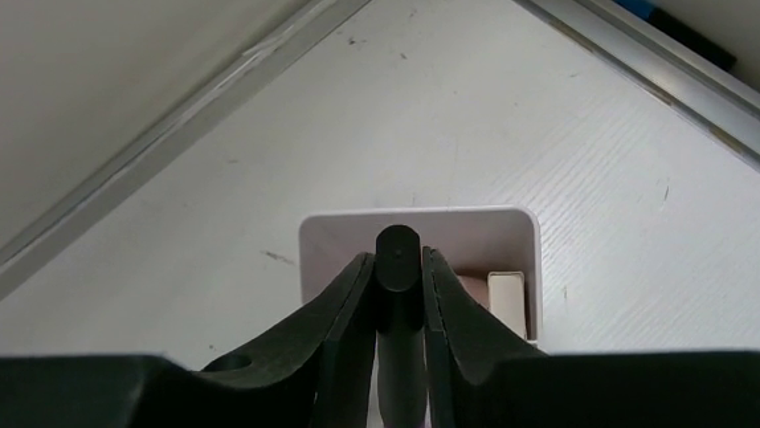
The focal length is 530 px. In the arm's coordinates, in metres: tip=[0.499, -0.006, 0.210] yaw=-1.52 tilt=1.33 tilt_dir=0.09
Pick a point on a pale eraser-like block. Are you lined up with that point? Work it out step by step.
Pale eraser-like block: at (506, 305)
Going straight down, the gripper lands at: (400, 262)
Gap right in the picture ~ 0.028 m
Gap up in the picture ~ 0.007 m, after correcting for the viewing angle (in raw pixels, the point is below the landing spot)
Picture right, in the arm's axes = (cos(yaw), sin(yaw)) = (cos(-1.52), sin(-1.52)) = (0.051, -0.999)
Picture up, in the arm's axes = (-sin(yaw), cos(yaw)) = (0.999, 0.051)
Move = gap right * picture right + gap up * picture up = 0.028 * (0.051, -0.999) + 0.007 * (0.999, 0.051) = (0.008, -0.028) m
New position = tip + move = (0.499, -0.006) + (0.008, -0.028) = (0.507, -0.034) m
Distance to move = sqrt(0.008**2 + (-0.028)**2) = 0.029 m
Lined up (within 0.02 m)? 0.029 >= 0.02, so no
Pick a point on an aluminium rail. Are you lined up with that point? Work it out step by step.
Aluminium rail: at (654, 72)
Going straight down, the gripper lands at: (400, 262)
Gap right in the picture ~ 0.149 m
Gap up in the picture ~ 0.195 m
Picture right, in the arm's axes = (cos(yaw), sin(yaw)) = (cos(-1.52), sin(-1.52)) = (0.051, -0.999)
Picture up, in the arm's axes = (-sin(yaw), cos(yaw)) = (0.999, 0.051)
Move = gap right * picture right + gap up * picture up = 0.149 * (0.051, -0.999) + 0.195 * (0.999, 0.051) = (0.202, -0.139) m
New position = tip + move = (0.499, -0.006) + (0.202, -0.139) = (0.701, -0.145) m
Distance to move = sqrt(0.202**2 + (-0.139)**2) = 0.245 m
Lined up (within 0.02 m)? 0.245 >= 0.02, so no
